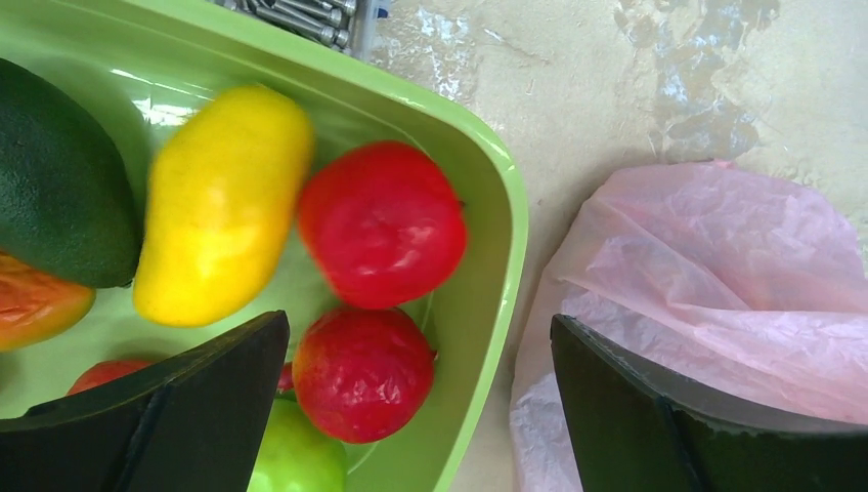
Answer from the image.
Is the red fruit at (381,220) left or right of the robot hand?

Left

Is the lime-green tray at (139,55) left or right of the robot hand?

Left

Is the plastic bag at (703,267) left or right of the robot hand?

Right

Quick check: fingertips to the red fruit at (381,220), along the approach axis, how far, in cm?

5 cm

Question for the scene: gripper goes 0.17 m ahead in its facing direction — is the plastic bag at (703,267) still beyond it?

No

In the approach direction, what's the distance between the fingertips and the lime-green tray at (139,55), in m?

0.11 m

